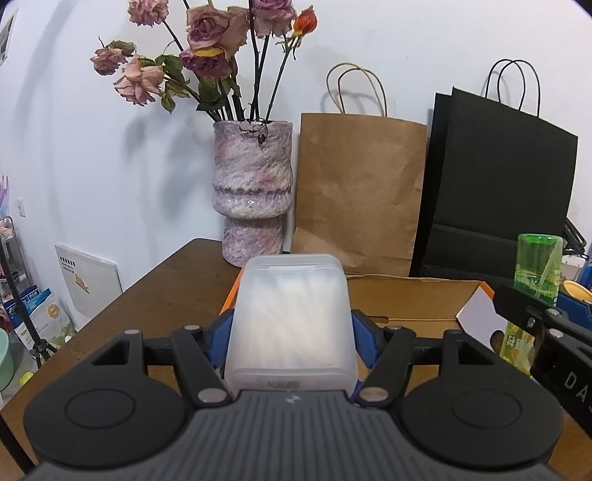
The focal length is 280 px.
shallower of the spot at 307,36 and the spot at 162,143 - the spot at 307,36
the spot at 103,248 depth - 72.5cm
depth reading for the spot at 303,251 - 47.5cm
